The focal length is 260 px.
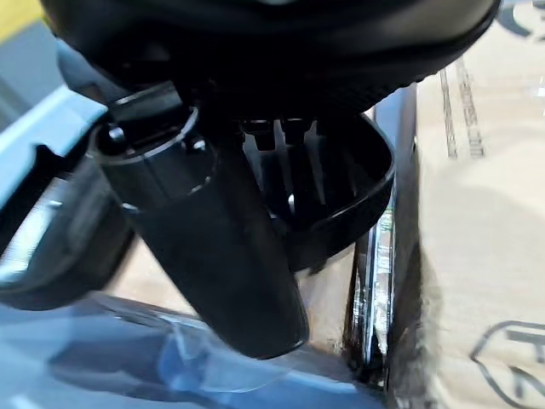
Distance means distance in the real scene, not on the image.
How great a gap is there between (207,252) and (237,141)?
2.9 cm

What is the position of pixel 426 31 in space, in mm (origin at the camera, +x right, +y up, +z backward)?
(28, 33, -47)

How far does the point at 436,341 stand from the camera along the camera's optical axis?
82mm

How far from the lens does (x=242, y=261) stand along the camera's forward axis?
6.7 cm

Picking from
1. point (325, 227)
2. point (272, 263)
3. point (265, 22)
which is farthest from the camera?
point (325, 227)

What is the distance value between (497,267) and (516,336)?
0.023 meters

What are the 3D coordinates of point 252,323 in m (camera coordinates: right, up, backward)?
(-0.006, -0.034, -0.079)

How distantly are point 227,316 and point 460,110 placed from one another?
0.549ft

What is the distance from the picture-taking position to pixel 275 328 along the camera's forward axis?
0.272 ft

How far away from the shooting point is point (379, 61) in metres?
0.052

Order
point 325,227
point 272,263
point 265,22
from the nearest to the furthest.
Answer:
point 265,22, point 272,263, point 325,227

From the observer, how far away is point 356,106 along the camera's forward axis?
0.067 metres

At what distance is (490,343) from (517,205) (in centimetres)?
5.8

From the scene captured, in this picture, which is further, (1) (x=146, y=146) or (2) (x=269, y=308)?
(2) (x=269, y=308)

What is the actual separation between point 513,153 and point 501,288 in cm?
7.1

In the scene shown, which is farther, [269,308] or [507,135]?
[507,135]

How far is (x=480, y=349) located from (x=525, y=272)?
0.105 ft

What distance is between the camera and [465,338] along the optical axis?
0.262ft

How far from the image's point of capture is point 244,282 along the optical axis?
71mm

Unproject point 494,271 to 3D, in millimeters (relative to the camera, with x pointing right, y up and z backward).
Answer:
(76, -21, -89)

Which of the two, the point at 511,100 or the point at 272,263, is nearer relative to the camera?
the point at 272,263

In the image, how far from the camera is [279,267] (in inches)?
2.95

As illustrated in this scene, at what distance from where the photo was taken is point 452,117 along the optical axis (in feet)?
0.484
